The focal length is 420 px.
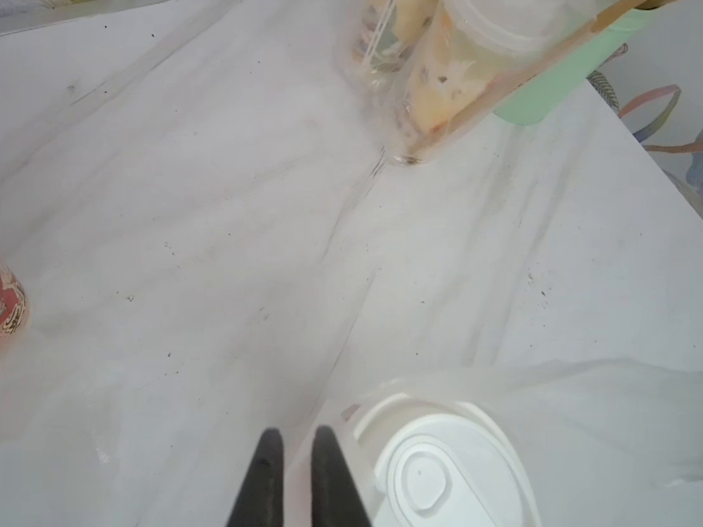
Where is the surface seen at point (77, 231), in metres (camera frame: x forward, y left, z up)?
(0.322, 0.224, 0.025)

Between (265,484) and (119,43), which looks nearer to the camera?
(265,484)

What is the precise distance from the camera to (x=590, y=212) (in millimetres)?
504

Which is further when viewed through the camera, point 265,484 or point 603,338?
point 603,338

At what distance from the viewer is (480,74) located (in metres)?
0.32

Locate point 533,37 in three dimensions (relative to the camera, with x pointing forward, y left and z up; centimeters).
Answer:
(28.8, -12.1, 14.4)

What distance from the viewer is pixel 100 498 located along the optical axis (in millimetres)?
282

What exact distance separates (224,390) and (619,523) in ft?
1.10

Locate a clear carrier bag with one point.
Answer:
(617,407)

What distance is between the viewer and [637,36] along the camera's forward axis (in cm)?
57.7

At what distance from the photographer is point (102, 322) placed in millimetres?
310

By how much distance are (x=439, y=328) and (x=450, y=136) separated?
163 mm

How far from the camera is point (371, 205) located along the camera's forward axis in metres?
0.42

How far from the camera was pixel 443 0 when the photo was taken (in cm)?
30.0

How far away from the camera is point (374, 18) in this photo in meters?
0.37

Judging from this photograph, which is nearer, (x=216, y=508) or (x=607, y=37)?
(x=216, y=508)

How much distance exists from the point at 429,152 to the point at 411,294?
0.429 ft

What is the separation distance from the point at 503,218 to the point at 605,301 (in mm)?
124
